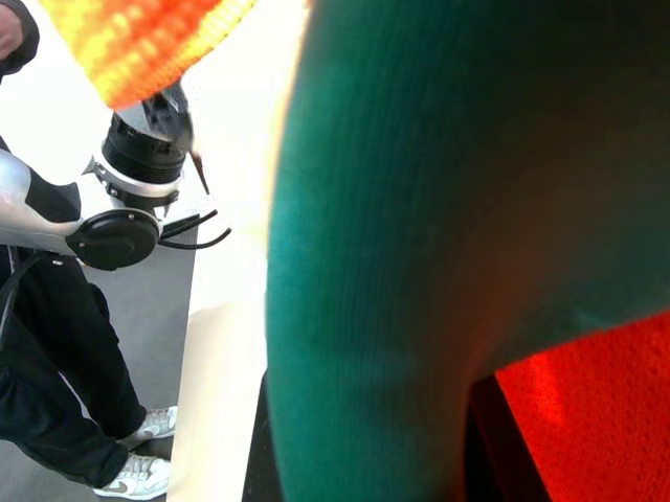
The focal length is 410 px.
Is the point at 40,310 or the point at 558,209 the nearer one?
the point at 558,209

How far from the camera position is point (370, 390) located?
5.8cm

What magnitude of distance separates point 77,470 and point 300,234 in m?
1.154

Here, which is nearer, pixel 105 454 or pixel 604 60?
pixel 604 60

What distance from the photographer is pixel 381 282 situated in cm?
5.6

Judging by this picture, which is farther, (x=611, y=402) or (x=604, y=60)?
(x=611, y=402)

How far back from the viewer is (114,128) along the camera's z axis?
10.82 inches

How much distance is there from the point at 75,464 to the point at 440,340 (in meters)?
1.140

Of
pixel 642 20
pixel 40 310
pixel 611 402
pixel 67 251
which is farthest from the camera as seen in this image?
pixel 40 310

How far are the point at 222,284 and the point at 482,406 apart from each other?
17.67 inches

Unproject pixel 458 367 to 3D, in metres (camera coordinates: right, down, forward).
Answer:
(0.020, 0.018, 0.064)

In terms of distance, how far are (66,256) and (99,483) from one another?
0.884 metres

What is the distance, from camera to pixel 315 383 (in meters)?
0.057

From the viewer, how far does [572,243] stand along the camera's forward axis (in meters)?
0.071

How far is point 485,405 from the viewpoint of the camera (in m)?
0.066

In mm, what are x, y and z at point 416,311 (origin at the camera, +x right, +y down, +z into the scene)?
(12, 9, 58)

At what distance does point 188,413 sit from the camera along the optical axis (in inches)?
13.72

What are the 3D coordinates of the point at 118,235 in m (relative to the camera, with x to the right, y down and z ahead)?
(-0.160, -0.011, 0.312)

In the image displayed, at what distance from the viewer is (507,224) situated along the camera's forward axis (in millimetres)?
64

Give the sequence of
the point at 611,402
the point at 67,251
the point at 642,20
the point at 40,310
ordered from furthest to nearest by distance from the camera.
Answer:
the point at 40,310
the point at 67,251
the point at 611,402
the point at 642,20

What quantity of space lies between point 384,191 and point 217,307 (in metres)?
0.428

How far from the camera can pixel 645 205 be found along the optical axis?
0.224ft

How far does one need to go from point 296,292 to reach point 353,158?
0.063ft
